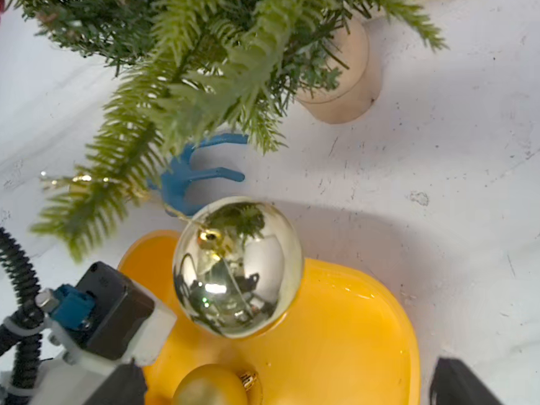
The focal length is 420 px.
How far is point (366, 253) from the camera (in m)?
0.333
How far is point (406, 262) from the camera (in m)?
0.319
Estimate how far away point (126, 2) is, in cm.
14.1
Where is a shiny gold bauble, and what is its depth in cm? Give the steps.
Pixel: (239, 254)
Edge pixels: (180, 237), (294, 295)
Size in pixels = √((294 - 180)² + (295 - 237)²) = 128 px
Actual size ≈ 5.9 cm
Depth = focal length · actual size / size in pixels = 420 · 5.9 / 128 = 19.4 cm
